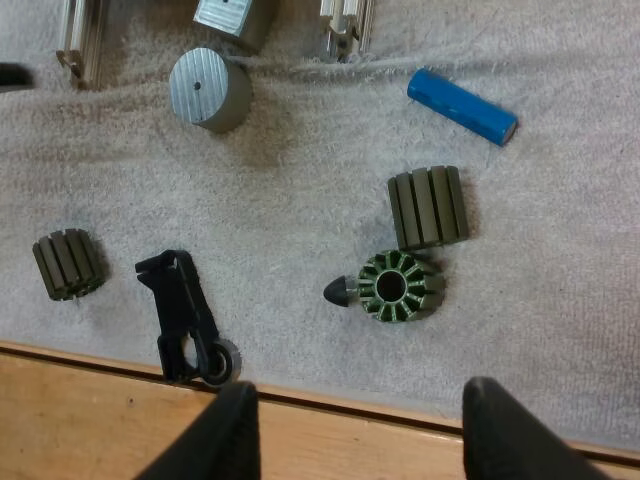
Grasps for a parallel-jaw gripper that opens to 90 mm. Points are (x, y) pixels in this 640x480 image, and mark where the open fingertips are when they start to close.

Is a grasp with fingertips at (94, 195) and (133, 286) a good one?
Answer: No

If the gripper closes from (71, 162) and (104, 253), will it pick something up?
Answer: No

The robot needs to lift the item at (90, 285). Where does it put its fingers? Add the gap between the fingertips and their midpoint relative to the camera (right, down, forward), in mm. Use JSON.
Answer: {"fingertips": [[77, 314], [81, 216]], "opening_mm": 74, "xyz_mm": [-189, 12, 466]}

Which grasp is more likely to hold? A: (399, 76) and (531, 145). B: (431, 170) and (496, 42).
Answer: A

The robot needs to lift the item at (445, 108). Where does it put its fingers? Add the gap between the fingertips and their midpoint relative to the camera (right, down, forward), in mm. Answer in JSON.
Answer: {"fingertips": [[443, 139], [482, 77]], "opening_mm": 40, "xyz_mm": [78, -81, 352]}

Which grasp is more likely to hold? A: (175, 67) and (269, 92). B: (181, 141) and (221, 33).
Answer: A

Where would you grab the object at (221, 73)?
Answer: [[166, 91], [273, 89]]

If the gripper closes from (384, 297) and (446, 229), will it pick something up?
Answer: No

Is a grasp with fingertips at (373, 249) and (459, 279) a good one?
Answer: Yes

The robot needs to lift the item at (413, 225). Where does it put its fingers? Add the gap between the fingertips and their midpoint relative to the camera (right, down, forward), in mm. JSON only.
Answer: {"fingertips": [[355, 254], [499, 231]], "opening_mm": 86, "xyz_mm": [55, -3, 352]}

